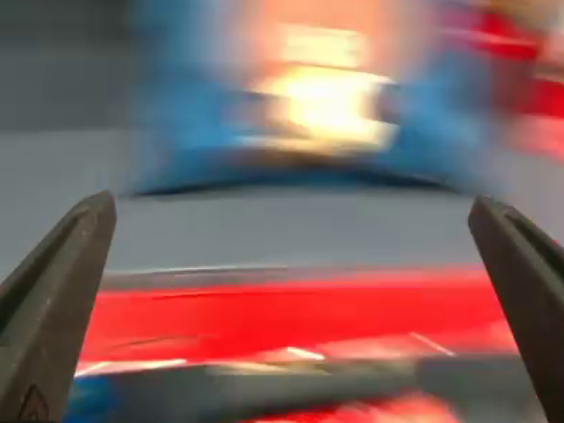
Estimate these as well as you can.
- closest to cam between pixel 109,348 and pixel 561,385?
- Pixel 561,385.
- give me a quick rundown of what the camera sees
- The view is heavily motion-blurred, with a dark gripper finger at each side. A blue item with a bright yellow and orange middle, possibly a package, sits at the top on a grey surface. Lower down there's a wide red band with some shiny streaks, and more red at the top right.
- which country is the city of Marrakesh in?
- Marrakesh is in Morocco.
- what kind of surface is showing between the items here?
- It's a plain, smooth-looking grey surface, though motion blur hides any detail.
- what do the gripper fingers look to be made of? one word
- Plastic
